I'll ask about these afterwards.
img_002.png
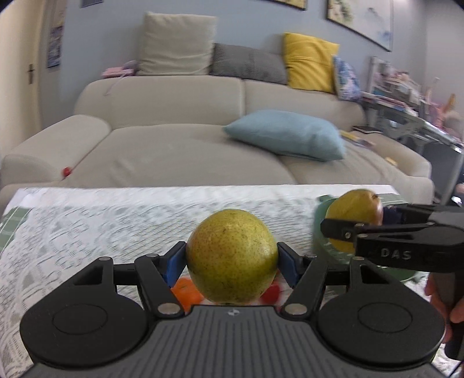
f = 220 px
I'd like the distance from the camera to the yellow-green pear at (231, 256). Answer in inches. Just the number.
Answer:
4.6
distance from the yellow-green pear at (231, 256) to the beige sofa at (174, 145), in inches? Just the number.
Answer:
25.9
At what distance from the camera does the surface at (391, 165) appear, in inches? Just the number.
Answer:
35.2
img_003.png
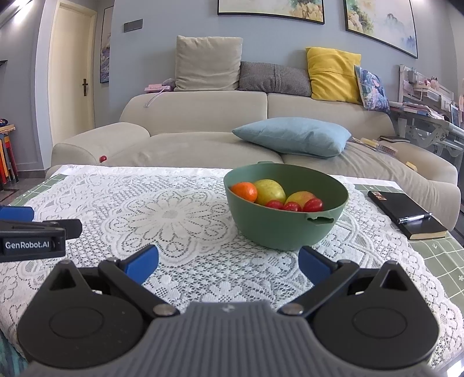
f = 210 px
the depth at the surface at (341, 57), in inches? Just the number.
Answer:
44.7
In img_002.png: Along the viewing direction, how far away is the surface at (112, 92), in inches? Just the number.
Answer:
37.7
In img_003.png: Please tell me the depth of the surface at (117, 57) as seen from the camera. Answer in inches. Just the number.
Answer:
51.8
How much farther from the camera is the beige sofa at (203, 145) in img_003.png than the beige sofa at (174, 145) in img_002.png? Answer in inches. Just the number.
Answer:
5.7
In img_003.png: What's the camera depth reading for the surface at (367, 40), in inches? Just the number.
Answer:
43.9
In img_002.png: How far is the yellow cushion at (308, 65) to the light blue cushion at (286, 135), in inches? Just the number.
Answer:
32.7
